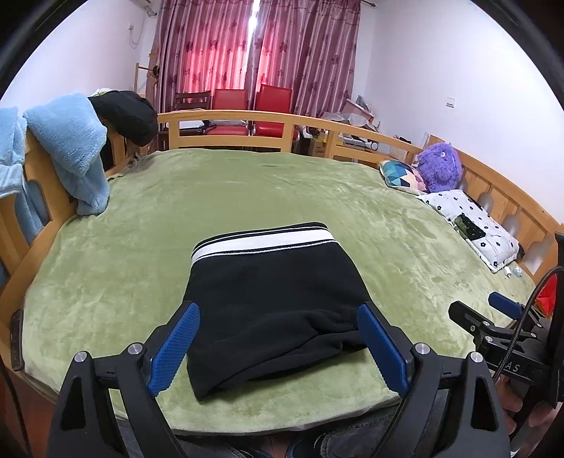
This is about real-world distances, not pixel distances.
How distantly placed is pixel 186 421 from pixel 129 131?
3.314 feet

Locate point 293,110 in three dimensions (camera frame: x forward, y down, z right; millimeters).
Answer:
(2181, -1567, 186)

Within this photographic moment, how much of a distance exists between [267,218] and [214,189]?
10.50 inches

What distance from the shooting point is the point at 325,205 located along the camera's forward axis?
0.77m

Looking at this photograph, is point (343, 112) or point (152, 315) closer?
point (152, 315)

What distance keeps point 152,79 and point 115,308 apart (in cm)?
265.4

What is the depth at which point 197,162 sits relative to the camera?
96.1 centimetres

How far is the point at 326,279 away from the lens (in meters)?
0.37

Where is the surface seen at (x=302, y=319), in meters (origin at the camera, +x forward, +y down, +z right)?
(0.312, 0.111, 0.037)

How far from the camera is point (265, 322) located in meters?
0.30

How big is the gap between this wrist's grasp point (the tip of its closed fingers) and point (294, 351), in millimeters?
194

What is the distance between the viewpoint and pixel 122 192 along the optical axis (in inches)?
26.99

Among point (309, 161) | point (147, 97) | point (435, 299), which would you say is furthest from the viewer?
point (147, 97)

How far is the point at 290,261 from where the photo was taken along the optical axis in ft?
1.27

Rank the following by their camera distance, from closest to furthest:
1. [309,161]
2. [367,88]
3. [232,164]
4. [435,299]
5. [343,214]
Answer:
1. [435,299]
2. [343,214]
3. [232,164]
4. [309,161]
5. [367,88]

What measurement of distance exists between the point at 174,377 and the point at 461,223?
1.25 metres

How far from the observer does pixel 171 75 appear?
1.63 meters

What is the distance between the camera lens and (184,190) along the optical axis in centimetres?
73.6

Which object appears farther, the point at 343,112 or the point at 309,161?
the point at 343,112

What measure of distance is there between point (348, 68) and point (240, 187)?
2426 mm

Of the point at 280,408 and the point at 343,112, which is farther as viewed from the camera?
the point at 343,112

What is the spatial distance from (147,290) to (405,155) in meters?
1.68

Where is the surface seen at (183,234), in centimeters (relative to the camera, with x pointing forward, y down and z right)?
(53.7, -2.9, -24.9)

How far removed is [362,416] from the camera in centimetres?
27.2

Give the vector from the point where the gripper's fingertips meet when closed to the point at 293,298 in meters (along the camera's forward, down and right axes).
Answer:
(0.214, 0.051, 0.025)

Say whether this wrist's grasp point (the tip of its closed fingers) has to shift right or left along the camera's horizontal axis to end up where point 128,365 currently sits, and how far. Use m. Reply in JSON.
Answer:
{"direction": "left", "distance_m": 0.061}

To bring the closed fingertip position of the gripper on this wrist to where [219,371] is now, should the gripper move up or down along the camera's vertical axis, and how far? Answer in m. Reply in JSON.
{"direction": "down", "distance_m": 0.123}
